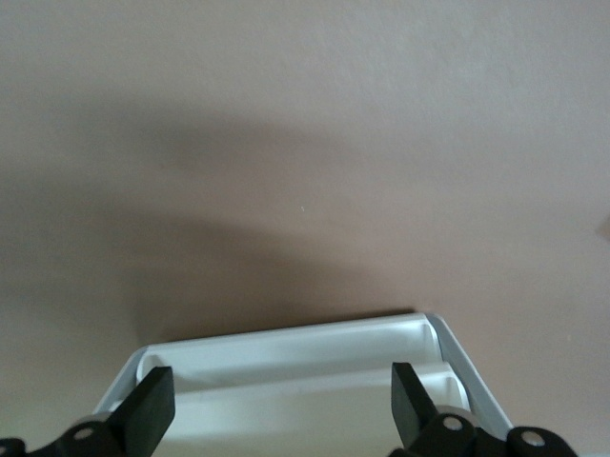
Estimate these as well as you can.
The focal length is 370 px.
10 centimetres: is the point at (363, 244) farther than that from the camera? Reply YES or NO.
YES
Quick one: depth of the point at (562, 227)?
31.4 centimetres
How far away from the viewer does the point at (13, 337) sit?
33.6 centimetres
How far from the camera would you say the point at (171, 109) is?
27.1 centimetres
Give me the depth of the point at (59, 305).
32.6 centimetres
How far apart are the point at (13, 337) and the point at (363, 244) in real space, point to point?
33.0 centimetres
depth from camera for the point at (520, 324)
34.9 centimetres
